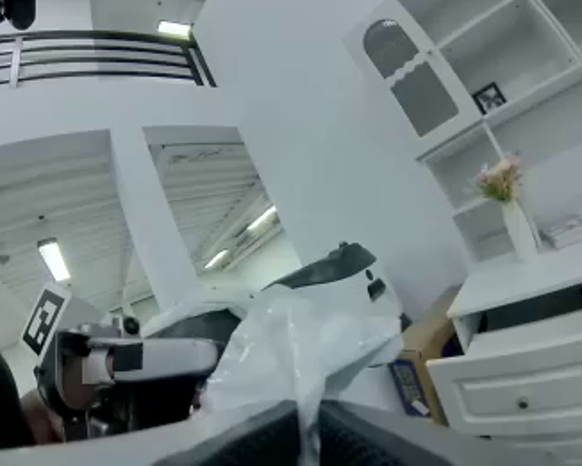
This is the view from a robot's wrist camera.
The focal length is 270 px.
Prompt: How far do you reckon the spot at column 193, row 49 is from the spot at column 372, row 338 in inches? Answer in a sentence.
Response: The spot at column 193, row 49 and the spot at column 372, row 338 sit about 135.5 inches from each other.

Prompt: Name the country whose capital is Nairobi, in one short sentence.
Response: Nairobi is the capital of Kenya.

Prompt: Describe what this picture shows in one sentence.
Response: A tilted wrist-camera view shows a crumpled translucent plastic bag in front of dark gripper fingers, with another robotic gripper at left and a white cabinet holding a vase of flowers at right.

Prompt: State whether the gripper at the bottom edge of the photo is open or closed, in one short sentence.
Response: The gripper looks closed or nearly closed, with its dark fingers close together at the plastic bag.

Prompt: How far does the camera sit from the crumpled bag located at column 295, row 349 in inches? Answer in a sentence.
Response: The estimated depth of the crumpled bag located at column 295, row 349 from the camera is 4.4 inches.

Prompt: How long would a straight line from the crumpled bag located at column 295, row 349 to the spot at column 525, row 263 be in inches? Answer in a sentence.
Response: The distance of the crumpled bag located at column 295, row 349 from the spot at column 525, row 263 is about 39.3 inches.

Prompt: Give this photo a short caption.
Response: Robot gripper with a crumpled plastic bag

